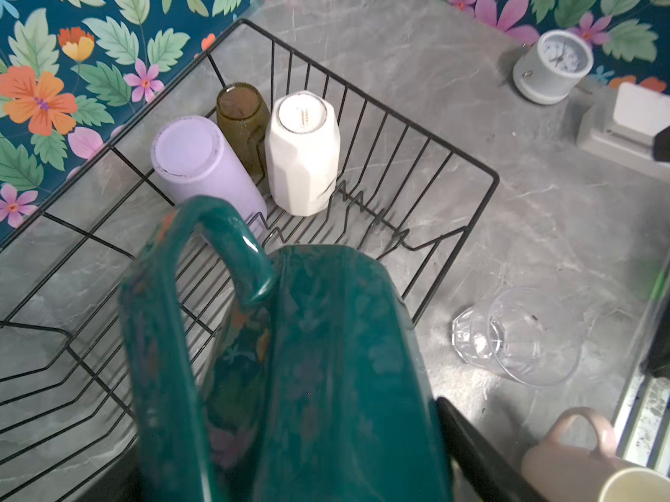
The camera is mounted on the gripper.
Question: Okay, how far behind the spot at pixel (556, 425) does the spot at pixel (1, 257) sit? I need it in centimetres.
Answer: 5.1 cm

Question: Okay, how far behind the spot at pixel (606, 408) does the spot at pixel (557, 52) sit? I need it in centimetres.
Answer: 8.9 cm

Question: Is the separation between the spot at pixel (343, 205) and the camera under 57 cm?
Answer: yes

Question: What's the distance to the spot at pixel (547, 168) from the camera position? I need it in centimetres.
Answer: 42.3 cm

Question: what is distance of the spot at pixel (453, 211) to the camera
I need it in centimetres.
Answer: 39.6 cm

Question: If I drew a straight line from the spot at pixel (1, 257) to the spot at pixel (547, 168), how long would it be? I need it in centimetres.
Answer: 75.6 cm

